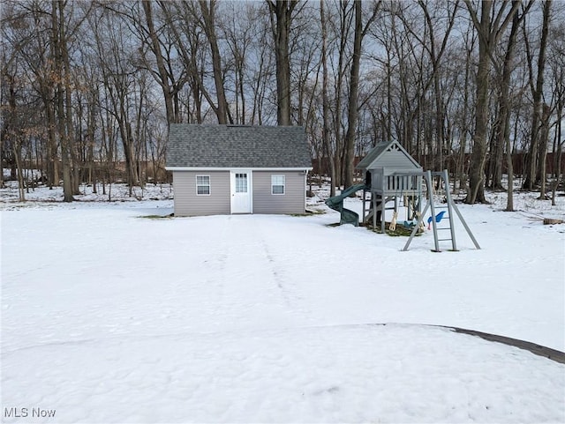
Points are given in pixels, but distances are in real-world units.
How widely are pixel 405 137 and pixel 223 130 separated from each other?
20627mm

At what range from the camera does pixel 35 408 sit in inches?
109

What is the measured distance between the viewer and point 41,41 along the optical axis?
80.1ft

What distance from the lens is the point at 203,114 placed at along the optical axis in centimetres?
4031

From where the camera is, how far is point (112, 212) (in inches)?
730

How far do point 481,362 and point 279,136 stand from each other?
17.0 metres

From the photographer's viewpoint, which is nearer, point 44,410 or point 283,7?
point 44,410

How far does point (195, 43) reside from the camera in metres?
27.5

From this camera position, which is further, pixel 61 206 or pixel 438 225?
pixel 61 206

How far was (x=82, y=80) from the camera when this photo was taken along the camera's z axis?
28016 millimetres

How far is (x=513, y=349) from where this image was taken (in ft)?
12.1

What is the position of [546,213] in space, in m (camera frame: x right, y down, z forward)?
(11.63, 0.08, 15.31)

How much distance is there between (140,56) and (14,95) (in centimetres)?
928

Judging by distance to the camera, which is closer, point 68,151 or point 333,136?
point 68,151

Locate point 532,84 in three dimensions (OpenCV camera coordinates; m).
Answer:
(17.53, -8.97, 24.39)

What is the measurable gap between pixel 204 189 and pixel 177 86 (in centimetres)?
1504

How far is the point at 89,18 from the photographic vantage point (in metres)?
26.6

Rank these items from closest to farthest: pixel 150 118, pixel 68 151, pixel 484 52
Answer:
pixel 484 52
pixel 68 151
pixel 150 118

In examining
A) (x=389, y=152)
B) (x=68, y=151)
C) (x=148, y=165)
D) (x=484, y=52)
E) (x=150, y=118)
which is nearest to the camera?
(x=389, y=152)

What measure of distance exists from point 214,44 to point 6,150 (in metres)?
26.7

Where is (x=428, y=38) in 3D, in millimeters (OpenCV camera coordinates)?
(11637, -13852, 27734)

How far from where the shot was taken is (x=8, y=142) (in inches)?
1184

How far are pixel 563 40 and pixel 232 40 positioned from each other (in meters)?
24.2
